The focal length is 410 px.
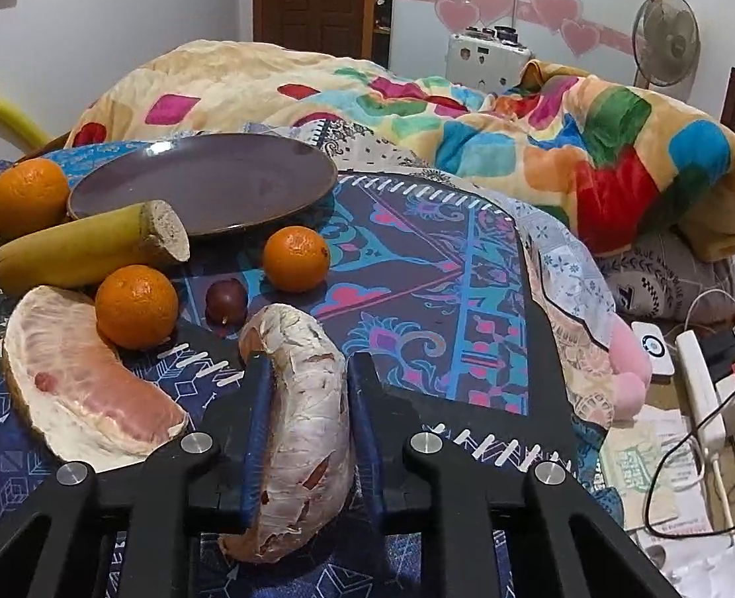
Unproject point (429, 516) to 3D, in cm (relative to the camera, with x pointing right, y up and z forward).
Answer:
(1.3, -4.0, 6.8)

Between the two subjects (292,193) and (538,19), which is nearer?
(292,193)

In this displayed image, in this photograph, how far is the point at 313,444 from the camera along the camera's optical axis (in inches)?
3.77

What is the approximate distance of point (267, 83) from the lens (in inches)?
25.93

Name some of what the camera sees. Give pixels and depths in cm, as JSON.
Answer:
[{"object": "colourful blanket", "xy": [515, 138], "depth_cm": 58.1}, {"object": "dark plum", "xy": [225, 300], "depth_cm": 17.5}, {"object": "plate", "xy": [204, 185], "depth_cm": 28.0}, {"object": "peeled pomelo wedge", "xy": [307, 427], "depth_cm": 9.8}]

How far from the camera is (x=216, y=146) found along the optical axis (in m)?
0.328

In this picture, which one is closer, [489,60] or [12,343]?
[12,343]

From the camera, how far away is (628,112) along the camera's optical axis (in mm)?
499

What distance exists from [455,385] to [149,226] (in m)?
0.143

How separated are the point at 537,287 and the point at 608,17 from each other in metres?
2.130

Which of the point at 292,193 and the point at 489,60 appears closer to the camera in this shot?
the point at 292,193

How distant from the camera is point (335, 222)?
0.857ft

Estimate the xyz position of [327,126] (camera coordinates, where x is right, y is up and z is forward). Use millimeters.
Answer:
(-46, 213, 473)

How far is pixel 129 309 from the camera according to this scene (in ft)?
0.458

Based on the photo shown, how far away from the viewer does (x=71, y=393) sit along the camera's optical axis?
10.8 centimetres

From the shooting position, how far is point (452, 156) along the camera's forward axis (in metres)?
0.548

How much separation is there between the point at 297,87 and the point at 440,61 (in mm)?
1473

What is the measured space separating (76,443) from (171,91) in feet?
2.361
